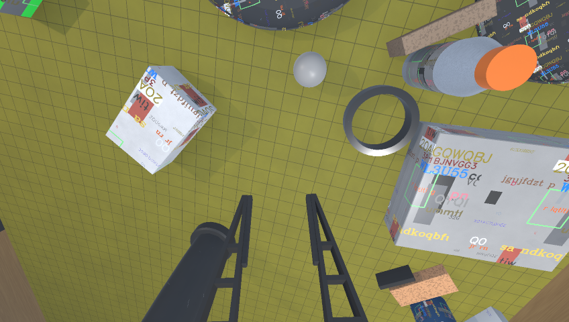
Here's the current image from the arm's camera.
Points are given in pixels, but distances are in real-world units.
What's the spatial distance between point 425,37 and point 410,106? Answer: 8.2 centimetres
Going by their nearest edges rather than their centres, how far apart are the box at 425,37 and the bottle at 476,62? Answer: 0.4 centimetres
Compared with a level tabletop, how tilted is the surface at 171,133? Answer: 0 degrees
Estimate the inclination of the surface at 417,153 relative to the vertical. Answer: 0 degrees
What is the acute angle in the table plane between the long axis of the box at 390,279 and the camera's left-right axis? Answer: 32 degrees
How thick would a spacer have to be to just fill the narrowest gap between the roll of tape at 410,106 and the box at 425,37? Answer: 3.3 centimetres
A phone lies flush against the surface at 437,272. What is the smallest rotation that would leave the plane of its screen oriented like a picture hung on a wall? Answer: 0 degrees
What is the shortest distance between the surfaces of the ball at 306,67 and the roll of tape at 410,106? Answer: 5.0 centimetres
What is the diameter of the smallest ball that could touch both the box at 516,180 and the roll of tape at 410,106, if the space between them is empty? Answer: 0.8 centimetres
